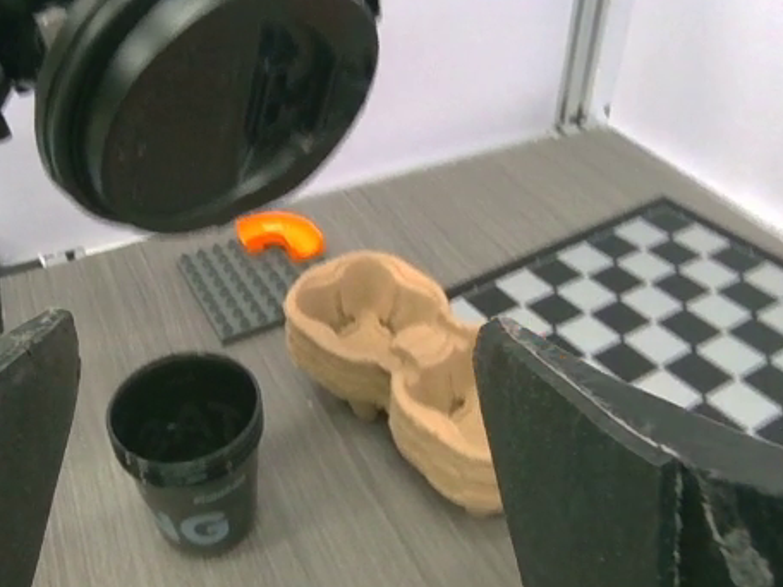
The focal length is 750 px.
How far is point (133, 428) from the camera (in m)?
0.445
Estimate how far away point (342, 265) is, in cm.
56.9
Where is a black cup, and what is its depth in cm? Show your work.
Location: (184, 411)
Edge pixels: (184, 354), (184, 551)
Apparent size = 551 - 354 = 197 px
True size: about 11.8 cm
Distance from the camera = focal length * true size / apparent size = 750 * 11.8 / 197 = 44.9 cm
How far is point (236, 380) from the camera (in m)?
0.450
